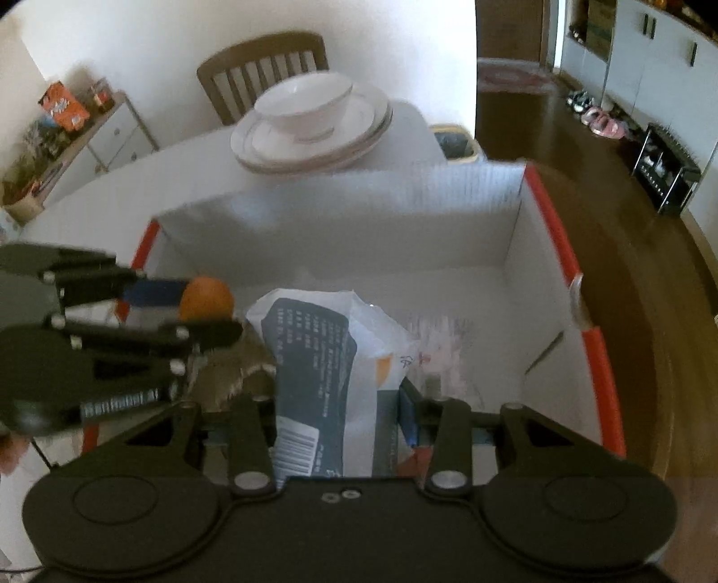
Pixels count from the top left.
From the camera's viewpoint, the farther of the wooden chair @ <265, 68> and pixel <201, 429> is the wooden chair @ <265, 68>.
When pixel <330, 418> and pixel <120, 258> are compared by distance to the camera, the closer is pixel <330, 418>.
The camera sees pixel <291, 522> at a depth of 46 mm.
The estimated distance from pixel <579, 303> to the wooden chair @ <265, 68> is 1156 mm.
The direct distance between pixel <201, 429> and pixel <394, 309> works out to 204 mm.
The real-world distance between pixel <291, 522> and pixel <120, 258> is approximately 475 mm.
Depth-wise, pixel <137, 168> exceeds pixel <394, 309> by 246 mm.
